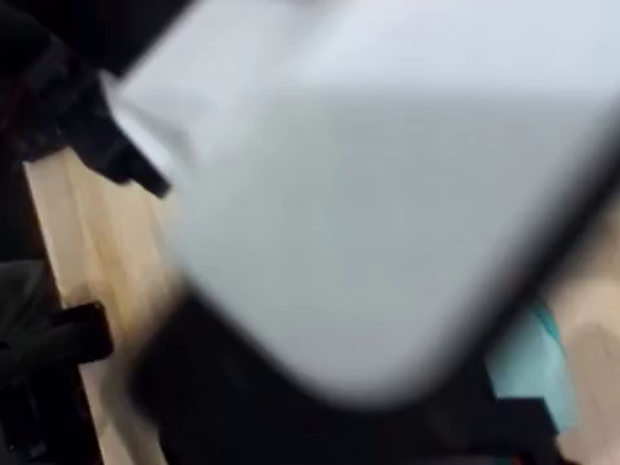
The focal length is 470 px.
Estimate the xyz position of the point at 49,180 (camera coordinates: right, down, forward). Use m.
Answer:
(-0.218, -0.044, 0.403)

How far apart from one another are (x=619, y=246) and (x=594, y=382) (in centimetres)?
8.4

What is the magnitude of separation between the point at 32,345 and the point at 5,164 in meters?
1.465

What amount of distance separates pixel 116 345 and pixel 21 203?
4.596 feet

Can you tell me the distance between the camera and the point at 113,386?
0.393 m

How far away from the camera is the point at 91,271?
15.52 inches

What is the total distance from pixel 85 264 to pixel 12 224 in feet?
4.641

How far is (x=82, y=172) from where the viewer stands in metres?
0.392

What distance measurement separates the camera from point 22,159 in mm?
402

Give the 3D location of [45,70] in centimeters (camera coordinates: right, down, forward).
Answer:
(-9.8, -6.1, 17.9)

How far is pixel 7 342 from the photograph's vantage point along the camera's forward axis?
13.15 inches

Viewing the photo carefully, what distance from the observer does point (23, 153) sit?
1.301ft

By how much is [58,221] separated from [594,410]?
418mm

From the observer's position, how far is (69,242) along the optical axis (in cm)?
40.0

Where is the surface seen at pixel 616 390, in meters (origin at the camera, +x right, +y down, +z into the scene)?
(0.184, 0.095, 0.277)

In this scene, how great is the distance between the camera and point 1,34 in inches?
13.99

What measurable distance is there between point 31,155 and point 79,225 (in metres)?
0.070

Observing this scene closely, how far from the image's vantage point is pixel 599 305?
0.278m
